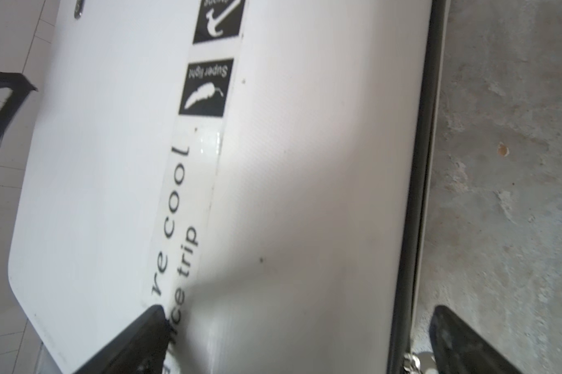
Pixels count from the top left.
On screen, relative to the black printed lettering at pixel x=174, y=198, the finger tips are lower.
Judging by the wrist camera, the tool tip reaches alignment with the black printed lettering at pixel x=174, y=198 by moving up.
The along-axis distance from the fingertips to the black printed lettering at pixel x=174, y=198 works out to 2.5 cm.
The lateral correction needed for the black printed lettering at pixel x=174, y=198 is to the left.
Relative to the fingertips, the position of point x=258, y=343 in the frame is lower.
